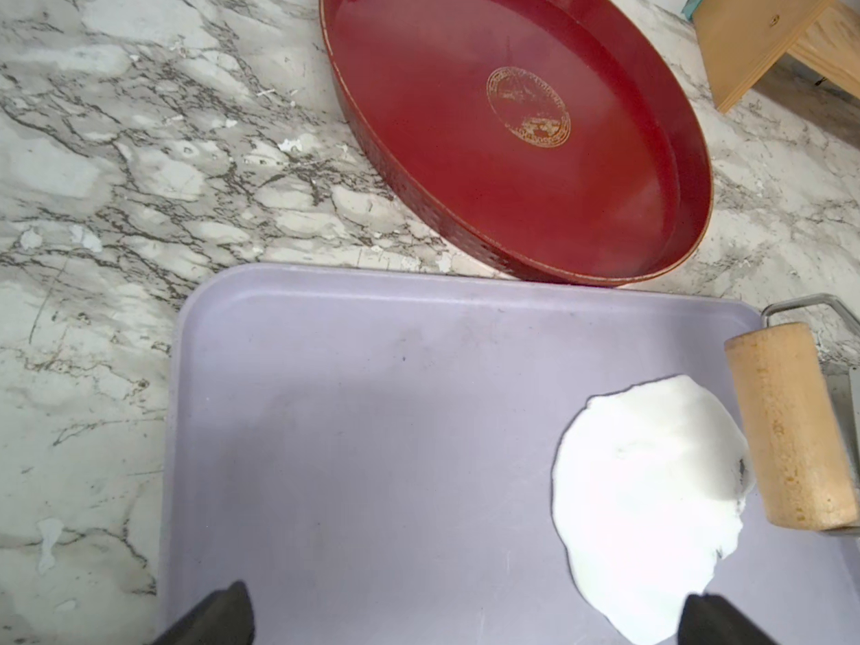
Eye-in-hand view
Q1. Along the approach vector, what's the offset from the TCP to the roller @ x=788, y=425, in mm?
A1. Approximately 118 mm.

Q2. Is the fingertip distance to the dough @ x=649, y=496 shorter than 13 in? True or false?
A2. True.

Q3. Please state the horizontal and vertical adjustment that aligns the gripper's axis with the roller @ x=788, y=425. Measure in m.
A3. 0.153 m right; 0.039 m down.

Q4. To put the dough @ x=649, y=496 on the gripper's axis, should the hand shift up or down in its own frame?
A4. Down.

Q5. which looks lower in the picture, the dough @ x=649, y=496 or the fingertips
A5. The fingertips.

